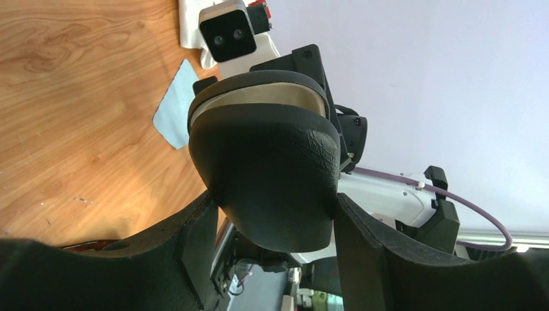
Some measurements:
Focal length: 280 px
> How far are the spot at pixel x=429, y=35 and the spot at pixel x=46, y=121 from each other (mm)? Roughly is fine.
Approx. 660 millimeters.
> What's farther from the viewpoint: the spot at pixel x=420, y=221 or the spot at pixel x=46, y=121?
The spot at pixel x=420, y=221.
> How distant is the spot at pixel x=400, y=112 from the spot at pixel x=420, y=221 (mm)? Roughly is fine.
Approx. 383 millimeters.
> Order the spot at pixel x=140, y=94 and the spot at pixel x=400, y=112 by distance to the camera: which is closest?
The spot at pixel x=140, y=94.
> From this vantage point, how far off is the spot at pixel x=429, y=35 (mm)? Roughly is fine.
Approx. 581 millimeters.
